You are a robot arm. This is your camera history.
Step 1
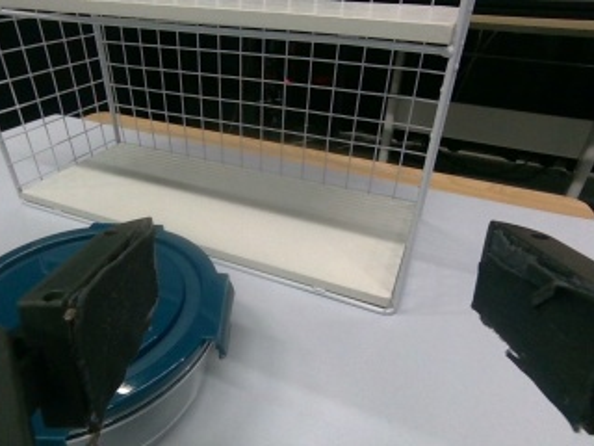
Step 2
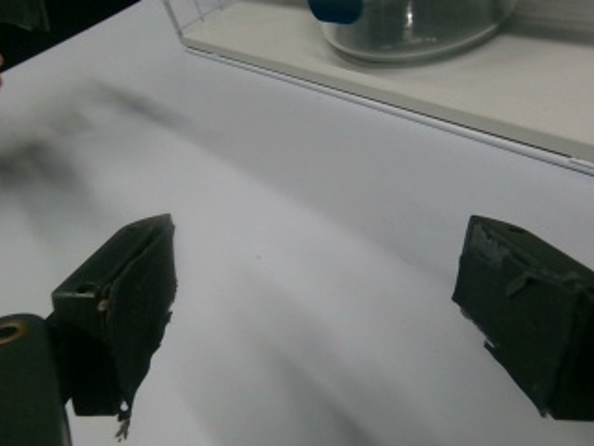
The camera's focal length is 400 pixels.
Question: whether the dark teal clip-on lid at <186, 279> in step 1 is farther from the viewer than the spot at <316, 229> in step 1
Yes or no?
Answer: no

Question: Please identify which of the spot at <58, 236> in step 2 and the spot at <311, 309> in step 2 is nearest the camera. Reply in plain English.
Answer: The spot at <311, 309> in step 2, it seems.

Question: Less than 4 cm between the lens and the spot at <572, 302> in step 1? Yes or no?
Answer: no

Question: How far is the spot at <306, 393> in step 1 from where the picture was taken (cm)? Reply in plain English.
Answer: Approximately 25.0 cm.

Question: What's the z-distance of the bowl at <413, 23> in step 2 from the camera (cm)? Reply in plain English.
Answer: The bowl at <413, 23> in step 2 sits about 23.3 cm away.

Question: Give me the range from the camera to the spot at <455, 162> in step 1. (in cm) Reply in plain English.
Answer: Looks like 203.8 cm.

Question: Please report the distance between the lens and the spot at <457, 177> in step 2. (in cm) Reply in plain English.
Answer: 20.2 cm from the camera.

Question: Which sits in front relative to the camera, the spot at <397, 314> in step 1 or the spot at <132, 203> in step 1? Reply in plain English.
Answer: The spot at <397, 314> in step 1 sits closer.

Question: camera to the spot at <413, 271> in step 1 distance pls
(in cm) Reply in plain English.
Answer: 35.4 cm from the camera.

